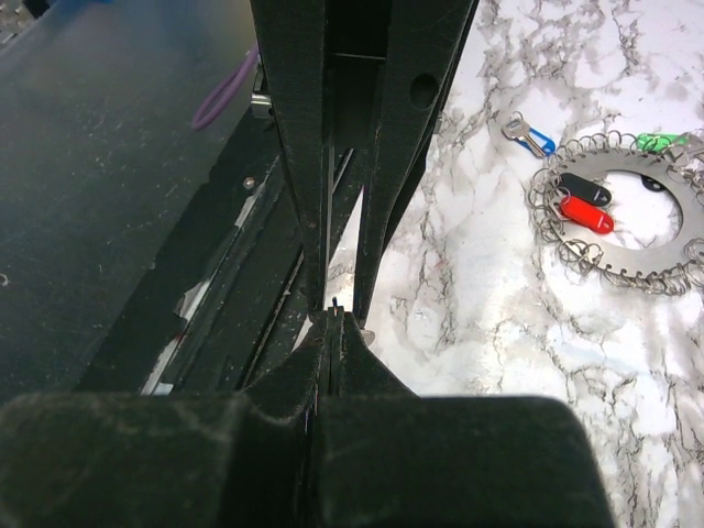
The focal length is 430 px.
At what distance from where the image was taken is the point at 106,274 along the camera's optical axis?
0.386 m

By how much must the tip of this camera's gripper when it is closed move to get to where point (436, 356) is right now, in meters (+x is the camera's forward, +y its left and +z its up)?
(0.179, -0.068, -0.049)

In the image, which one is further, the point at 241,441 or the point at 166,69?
the point at 166,69

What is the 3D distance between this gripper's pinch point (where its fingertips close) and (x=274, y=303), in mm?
223

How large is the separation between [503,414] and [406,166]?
106 millimetres

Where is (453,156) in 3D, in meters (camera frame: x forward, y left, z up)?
(0.422, -0.097, 0.107)

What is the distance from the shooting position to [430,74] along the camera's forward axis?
0.385 ft

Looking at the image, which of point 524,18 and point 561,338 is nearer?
point 561,338

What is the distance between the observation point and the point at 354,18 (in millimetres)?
127

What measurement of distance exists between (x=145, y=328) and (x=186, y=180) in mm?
156

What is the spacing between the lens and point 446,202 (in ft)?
1.300

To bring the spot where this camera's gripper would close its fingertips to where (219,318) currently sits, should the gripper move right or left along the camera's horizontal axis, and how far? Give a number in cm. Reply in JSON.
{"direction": "left", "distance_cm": 10.7}

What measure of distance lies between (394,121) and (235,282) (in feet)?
0.918

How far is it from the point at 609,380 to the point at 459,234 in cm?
16.0

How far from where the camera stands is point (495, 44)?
0.500 m

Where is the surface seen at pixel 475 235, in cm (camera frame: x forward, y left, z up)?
(37.6, -10.5, 2.7)

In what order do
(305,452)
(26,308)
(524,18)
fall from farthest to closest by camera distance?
1. (524,18)
2. (26,308)
3. (305,452)

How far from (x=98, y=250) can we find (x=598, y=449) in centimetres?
44.1

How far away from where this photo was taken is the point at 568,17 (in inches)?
20.24

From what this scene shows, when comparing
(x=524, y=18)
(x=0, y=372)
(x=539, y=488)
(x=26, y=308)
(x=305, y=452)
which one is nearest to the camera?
(x=539, y=488)

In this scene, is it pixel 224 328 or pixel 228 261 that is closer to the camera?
pixel 224 328

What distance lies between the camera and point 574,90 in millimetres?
453

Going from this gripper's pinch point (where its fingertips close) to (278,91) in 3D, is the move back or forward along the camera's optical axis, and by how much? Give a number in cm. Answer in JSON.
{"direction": "back", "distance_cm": 2.7}

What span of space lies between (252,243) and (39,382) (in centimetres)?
20.2

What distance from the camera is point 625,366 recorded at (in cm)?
31.2

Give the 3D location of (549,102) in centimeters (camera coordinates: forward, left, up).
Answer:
(44.7, -20.3, 17.1)

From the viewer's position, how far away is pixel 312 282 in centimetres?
14.7
